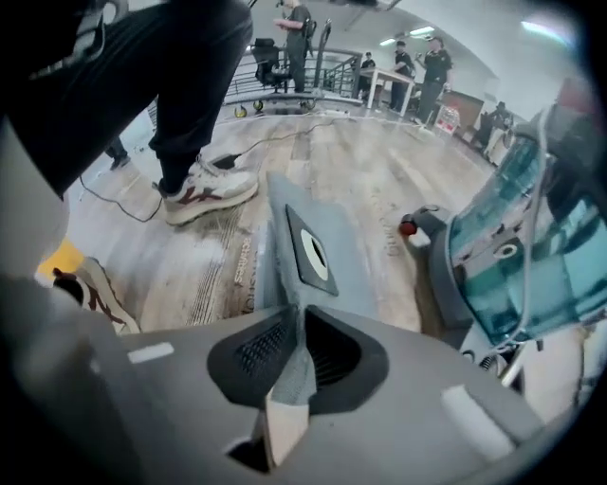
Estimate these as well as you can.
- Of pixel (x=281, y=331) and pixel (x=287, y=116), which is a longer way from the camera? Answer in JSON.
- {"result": "pixel (x=287, y=116)"}
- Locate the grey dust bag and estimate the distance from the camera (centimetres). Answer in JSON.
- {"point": [334, 247], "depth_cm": 28}
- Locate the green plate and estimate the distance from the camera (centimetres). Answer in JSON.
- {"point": null, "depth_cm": null}
